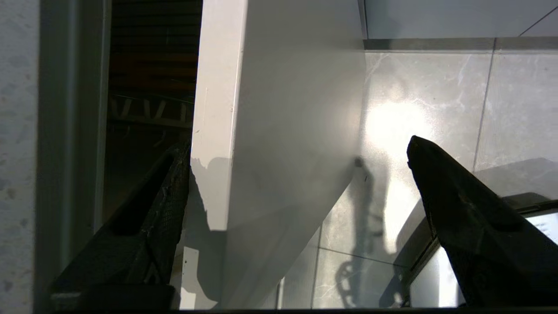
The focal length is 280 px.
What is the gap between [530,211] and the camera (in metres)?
0.493

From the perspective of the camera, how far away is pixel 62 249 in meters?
0.171

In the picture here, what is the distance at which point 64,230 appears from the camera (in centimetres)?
16.8

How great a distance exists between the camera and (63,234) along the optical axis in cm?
16.9

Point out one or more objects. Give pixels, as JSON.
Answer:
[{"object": "tiled floor", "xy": [427, 100]}]

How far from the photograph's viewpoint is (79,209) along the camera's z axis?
0.174m

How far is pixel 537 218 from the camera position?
1.615 ft
